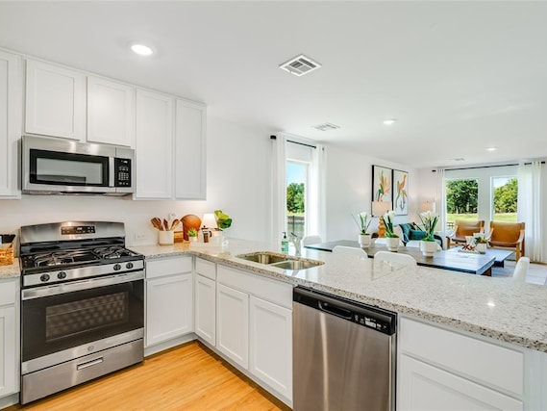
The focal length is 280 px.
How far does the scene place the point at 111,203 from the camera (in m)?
2.80

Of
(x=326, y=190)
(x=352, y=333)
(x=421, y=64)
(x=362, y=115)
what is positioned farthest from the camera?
(x=326, y=190)

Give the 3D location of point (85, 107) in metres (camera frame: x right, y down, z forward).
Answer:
(-1.54, -0.81, 2.37)

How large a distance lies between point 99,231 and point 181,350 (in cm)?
133

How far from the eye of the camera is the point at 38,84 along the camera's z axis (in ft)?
7.13

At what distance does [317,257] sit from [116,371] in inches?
72.5

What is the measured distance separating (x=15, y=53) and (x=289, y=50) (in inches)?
77.7

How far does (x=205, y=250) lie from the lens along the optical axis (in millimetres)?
2633

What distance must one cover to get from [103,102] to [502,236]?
819 centimetres

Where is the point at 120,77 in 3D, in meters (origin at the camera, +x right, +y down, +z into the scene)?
(-1.31, -1.10, 2.47)

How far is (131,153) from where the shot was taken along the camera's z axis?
102 inches

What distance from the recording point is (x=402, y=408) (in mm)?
1230

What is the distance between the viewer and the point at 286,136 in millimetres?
4206

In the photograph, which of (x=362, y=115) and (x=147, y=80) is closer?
(x=147, y=80)

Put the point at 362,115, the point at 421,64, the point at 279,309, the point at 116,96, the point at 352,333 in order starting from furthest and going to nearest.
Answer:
the point at 362,115, the point at 116,96, the point at 421,64, the point at 279,309, the point at 352,333

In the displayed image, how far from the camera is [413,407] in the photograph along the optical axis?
3.91 ft

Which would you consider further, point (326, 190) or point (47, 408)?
point (326, 190)

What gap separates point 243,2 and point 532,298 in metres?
2.07

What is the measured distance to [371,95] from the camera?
2762 millimetres

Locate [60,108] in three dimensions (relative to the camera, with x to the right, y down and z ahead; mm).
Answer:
(-1666, -760, 2260)

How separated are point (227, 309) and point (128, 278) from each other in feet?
2.68

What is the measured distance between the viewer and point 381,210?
6171 millimetres
